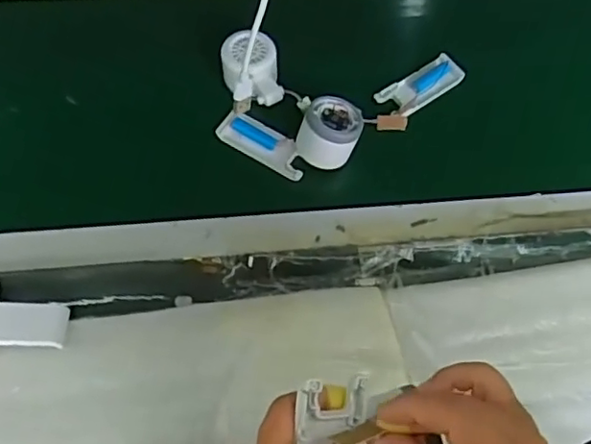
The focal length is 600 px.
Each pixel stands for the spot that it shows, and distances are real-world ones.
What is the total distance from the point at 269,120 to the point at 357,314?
22.8 centimetres

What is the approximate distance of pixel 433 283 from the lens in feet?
1.897

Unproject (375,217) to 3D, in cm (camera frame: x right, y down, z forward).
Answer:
(8.1, -0.4, 60.8)

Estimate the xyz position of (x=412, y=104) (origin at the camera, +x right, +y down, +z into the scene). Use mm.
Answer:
(129, -130, 661)

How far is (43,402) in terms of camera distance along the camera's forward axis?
528mm

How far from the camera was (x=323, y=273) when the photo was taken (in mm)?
587

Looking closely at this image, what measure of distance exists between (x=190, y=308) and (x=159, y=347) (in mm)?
44

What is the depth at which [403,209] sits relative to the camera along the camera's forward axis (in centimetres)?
61.1

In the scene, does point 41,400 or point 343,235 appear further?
point 343,235

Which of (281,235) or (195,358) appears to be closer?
(195,358)

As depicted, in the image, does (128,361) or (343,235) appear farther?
(343,235)

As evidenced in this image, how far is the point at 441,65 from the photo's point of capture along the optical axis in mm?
676

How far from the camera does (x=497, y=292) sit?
22.58 inches

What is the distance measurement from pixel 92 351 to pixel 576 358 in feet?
1.451

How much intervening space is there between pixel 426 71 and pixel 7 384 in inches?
20.69

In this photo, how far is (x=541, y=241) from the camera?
1.951ft

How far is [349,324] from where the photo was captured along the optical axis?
55.9 cm

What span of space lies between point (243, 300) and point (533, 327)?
0.910 ft

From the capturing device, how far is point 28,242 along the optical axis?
1.962 feet

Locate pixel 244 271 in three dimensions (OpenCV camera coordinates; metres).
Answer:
(-0.049, 0.048, 0.585)

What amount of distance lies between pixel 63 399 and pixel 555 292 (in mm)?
462
